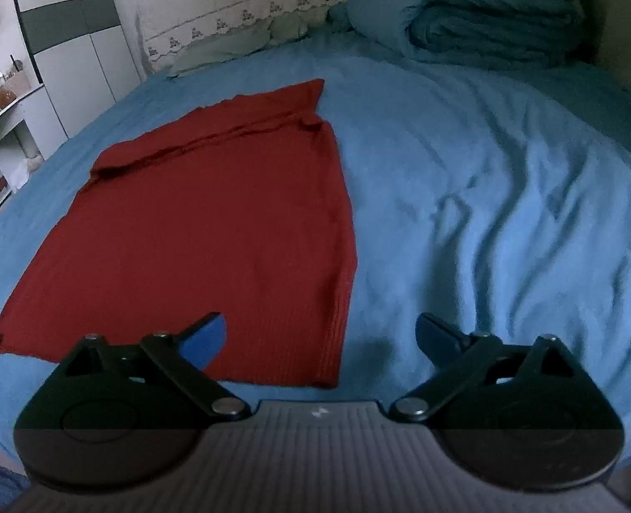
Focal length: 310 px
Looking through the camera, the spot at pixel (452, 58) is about 0.537 m away.
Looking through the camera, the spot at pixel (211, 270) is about 0.206 m away.
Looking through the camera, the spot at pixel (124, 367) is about 0.075 m away.
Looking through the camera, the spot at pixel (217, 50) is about 1.186 m away.
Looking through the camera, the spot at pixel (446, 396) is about 0.061 m away.
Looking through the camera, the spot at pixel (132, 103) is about 1.027 m away.
